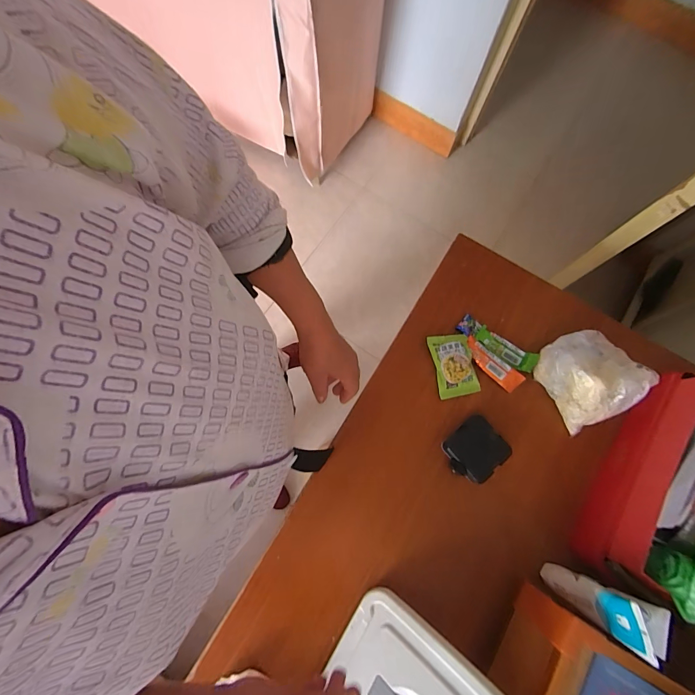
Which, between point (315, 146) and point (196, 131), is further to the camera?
point (315, 146)

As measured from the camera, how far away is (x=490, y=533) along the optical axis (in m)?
0.496

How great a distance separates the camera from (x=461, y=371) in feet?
1.775

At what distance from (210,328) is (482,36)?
1.654 metres

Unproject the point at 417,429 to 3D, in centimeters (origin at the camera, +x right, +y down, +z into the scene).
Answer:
(10.6, 12.4, 53.8)

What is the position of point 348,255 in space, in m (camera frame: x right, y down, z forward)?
(0.005, -0.362, 1.411)

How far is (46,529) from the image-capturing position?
0.133 m

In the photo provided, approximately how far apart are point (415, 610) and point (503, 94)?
221.1 cm

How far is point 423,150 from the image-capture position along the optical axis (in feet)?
5.088

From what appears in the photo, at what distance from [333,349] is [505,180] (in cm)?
171.4

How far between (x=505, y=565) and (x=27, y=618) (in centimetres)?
51.1

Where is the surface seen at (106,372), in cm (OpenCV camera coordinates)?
(-10.3, 1.1, 15.3)

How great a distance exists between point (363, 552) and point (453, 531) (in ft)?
0.422

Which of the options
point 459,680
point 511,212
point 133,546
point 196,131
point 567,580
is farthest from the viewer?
point 511,212

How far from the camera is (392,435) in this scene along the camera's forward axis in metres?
0.541

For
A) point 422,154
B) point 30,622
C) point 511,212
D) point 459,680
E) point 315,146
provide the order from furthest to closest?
point 511,212
point 422,154
point 315,146
point 459,680
point 30,622

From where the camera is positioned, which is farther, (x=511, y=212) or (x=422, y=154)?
(x=511, y=212)

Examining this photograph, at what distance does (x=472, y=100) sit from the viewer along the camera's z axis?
144.0 centimetres

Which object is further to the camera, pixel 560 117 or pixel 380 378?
pixel 560 117

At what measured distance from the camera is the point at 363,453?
1.768 ft

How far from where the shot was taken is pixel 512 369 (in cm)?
55.4

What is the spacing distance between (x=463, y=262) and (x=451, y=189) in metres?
1.098

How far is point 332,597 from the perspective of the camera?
0.480 meters
